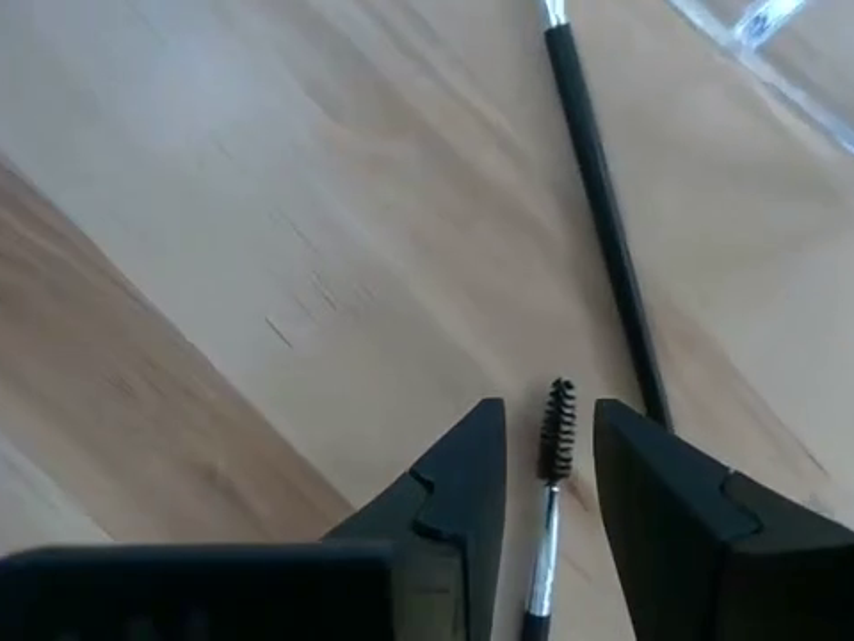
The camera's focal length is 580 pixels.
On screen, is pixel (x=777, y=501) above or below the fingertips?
Below.
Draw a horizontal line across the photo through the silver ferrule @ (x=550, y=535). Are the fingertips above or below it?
Above.
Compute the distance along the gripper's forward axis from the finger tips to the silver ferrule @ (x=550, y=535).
1.2 cm.
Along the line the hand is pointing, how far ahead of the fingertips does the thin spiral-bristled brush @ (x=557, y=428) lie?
1.9 cm.
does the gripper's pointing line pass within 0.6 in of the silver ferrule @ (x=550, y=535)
No.
